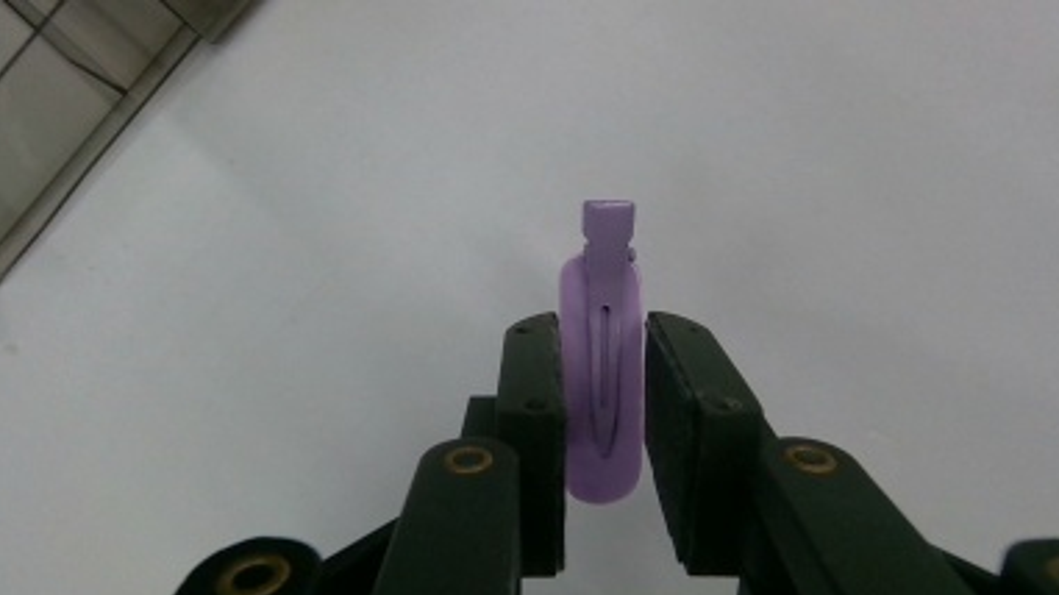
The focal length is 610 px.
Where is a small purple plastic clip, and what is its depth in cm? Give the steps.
Location: (598, 276)
Edge pixels: (600, 201), (600, 501)
Size in pixels = 501 - 201 = 300 px
True size: about 4.7 cm
Distance from the camera = focal length * true size / size in pixels = 610 * 4.7 / 300 = 9.6 cm
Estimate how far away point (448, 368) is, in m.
0.152
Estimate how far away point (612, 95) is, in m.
0.157
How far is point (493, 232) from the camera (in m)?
0.155
